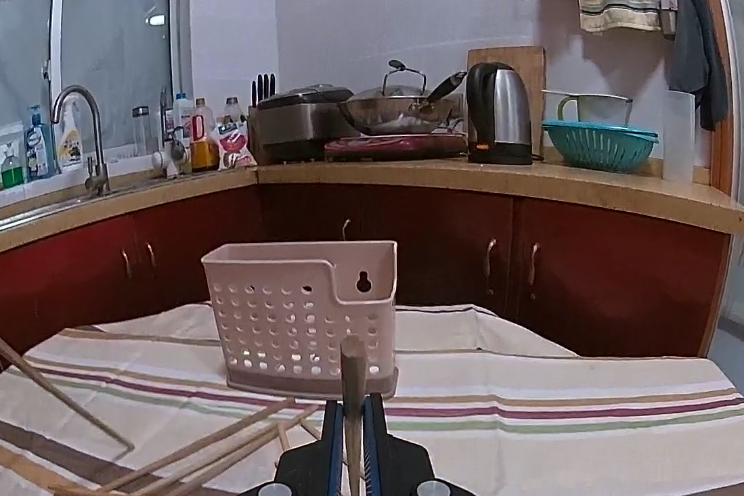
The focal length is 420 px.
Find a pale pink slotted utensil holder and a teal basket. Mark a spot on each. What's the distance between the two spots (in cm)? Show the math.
Pale pink slotted utensil holder: at (286, 301), depth ≈ 37.5 cm
Teal basket: at (586, 145), depth ≈ 75.1 cm
Offset in the image plane ≈ 67.6 cm
Depth offset = 75.1 - 37.5 = 37.6 cm
Total distance = √(offset in the image plane² + depth offset²) = √(67.6² + 37.6²) = 77.4 cm
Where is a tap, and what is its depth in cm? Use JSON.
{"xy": [97, 178], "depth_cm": 108.9}
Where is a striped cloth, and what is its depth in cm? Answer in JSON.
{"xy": [654, 451], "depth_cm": 28.0}
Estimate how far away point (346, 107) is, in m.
1.019
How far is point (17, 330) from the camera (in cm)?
67.5
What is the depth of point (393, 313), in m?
0.377
